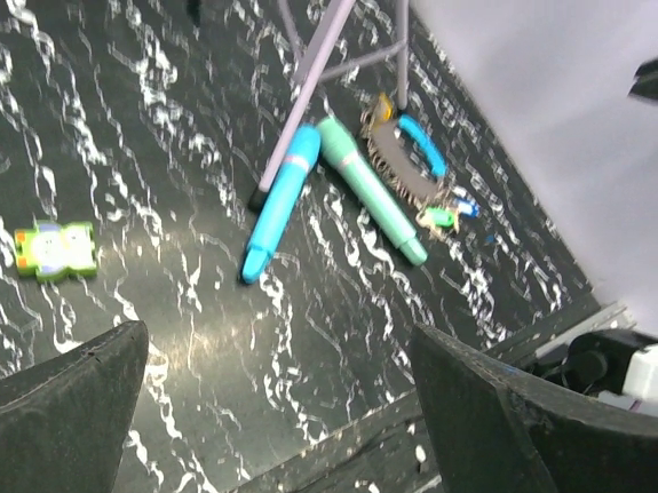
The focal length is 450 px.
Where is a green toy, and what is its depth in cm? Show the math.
Position in the image: (52, 251)
Edges: (53, 223), (57, 279)
Apparent span = sqrt((57 - 53)^2 + (279 - 223)^2) = 56 px
Actual span ≈ 5.6 cm
Distance from the camera = focal length * actual span / apparent span = 450 * 5.6 / 56 = 45.0 cm
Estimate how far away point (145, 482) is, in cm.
39.5
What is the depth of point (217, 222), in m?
0.529
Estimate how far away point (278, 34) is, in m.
0.710
